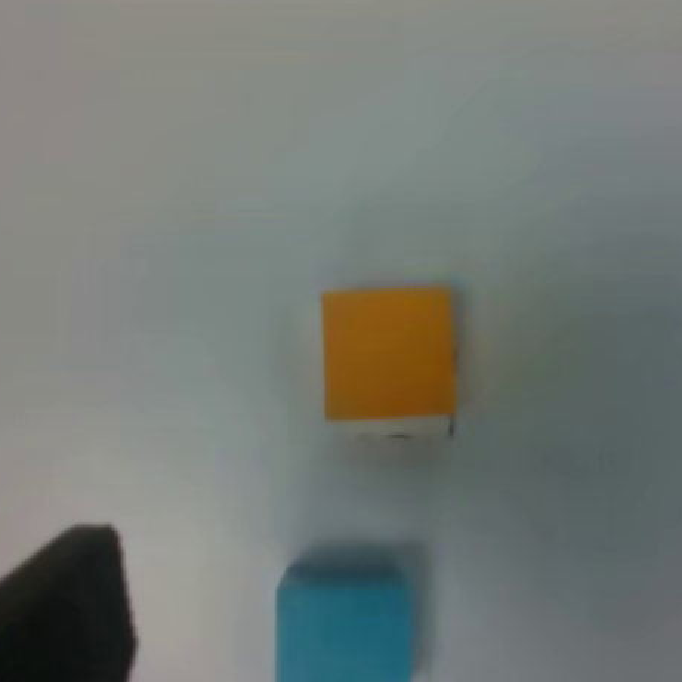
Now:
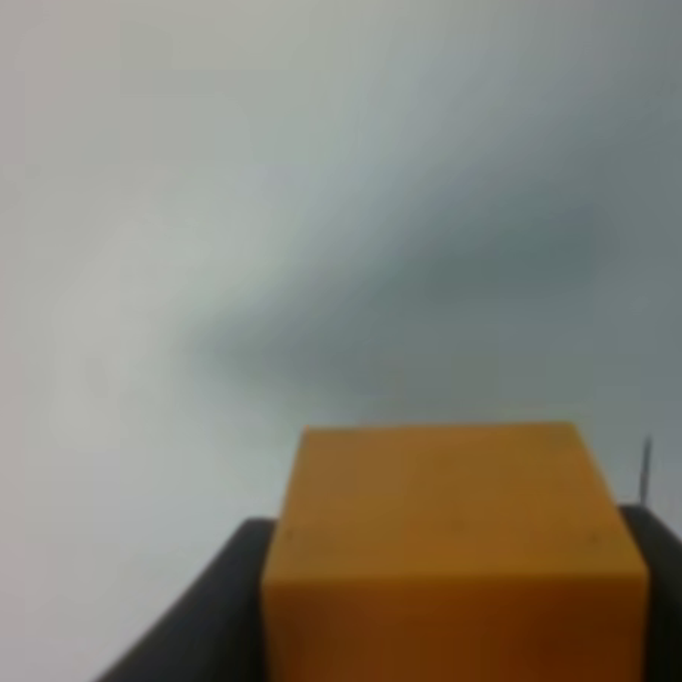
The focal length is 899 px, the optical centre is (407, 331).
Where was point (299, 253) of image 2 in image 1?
[256, 240]
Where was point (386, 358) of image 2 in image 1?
[302, 298]
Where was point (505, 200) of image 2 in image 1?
[363, 214]
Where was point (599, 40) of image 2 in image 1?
[407, 138]
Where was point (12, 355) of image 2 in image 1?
[95, 295]
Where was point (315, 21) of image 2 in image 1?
[267, 126]
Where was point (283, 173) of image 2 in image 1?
[248, 199]
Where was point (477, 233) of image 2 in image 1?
[349, 230]
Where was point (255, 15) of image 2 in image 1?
[238, 123]
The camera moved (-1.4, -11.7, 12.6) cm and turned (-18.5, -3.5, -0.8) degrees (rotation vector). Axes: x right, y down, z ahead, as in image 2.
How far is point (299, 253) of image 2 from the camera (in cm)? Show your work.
In image 1: (256, 240)
Lens distortion: small
Without the rotation = (256, 240) rotated by (18.5, 3.5, 0.8) degrees = (305, -74)
Disparity in y = -74 − 253 = -327 px
Pixels from centre = -74 − 331 = -405 px
Depth = (focal length × move down − pixels from centre × move ahead) / disparity = (899 × (-11.7) − (-405) × 12.6) / (-327) = (-10518.3 − (-5103)) / (-327) = -5415.3 / (-327) = 16.6 cm
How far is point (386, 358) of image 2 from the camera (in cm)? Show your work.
In image 1: (302, 298)
Lens distortion: small
Without the rotation = (302, 298) rotated by (18.5, 3.5, 0.8) degrees = (355, -7)
Disparity in y = -7 − 358 = -365 px
Pixels from centre = -7 − 331 = -338 px
Depth = (focal length × move down − pixels from centre × move ahead) / disparity = (899 × (-11.7) − (-338) × 12.6) / (-365) = (-10518.3 − (-4258.8)) / (-365) = -6259.5 / (-365) = 17.1 cm
